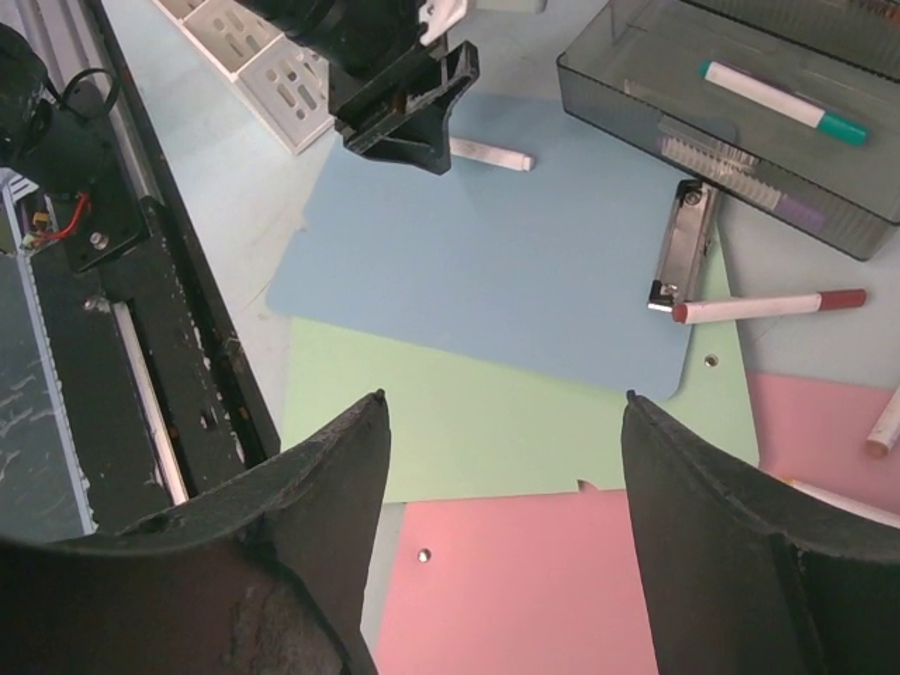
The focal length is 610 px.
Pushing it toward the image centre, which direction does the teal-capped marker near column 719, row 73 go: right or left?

left

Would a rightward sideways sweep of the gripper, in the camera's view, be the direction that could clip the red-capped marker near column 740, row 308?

yes

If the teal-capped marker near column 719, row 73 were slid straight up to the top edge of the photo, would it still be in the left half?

no

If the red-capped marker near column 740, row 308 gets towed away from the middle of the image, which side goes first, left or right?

right

